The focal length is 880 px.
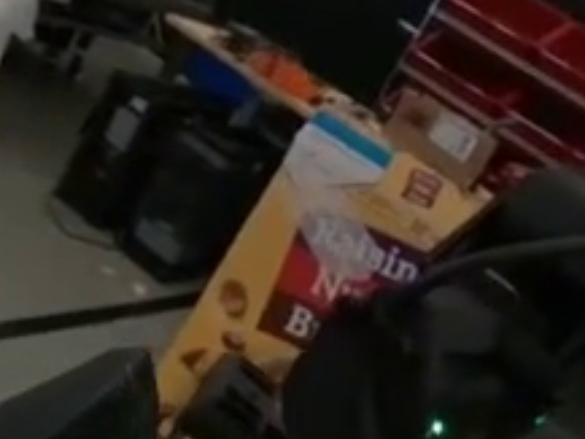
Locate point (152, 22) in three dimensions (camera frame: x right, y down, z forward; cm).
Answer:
(-70.1, -100.7, 461.5)

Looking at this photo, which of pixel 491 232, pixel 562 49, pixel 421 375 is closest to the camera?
pixel 421 375

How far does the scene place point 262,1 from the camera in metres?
4.777

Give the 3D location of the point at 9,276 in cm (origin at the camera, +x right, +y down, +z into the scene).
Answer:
(-87.5, 17.9, 285.4)

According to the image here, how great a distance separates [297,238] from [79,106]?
4245mm

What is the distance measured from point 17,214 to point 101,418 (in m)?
3.311

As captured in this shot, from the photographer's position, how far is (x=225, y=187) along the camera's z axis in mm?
3219

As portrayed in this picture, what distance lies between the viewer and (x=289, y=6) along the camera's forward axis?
474.1 cm

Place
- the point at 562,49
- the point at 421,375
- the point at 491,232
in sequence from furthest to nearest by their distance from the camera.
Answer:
the point at 562,49
the point at 491,232
the point at 421,375

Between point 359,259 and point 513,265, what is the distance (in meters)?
0.313

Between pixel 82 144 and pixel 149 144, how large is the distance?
12.38 inches

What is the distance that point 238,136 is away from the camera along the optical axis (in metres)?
3.510

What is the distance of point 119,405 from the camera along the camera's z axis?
0.095m

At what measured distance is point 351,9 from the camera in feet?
15.351

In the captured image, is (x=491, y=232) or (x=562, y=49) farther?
(x=562, y=49)

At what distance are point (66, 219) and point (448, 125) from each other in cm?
148.2

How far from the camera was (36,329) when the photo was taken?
2.645 meters

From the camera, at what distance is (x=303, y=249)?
668mm

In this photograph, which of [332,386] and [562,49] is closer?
[332,386]

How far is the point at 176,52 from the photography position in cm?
375.4

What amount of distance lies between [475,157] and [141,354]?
305.1 cm

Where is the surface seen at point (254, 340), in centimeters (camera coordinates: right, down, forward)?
(-2.7, 9.4, 68.2)
